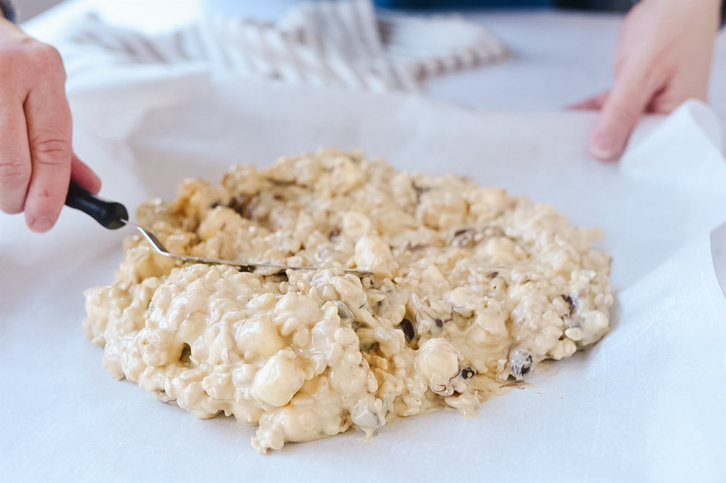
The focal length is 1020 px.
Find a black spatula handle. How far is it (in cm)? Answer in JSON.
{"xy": [96, 207], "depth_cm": 54.9}
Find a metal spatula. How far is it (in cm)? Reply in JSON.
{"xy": [120, 218], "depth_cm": 55.7}
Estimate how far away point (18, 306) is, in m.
0.549
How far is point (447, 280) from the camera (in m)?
0.537
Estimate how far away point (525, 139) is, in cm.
70.6
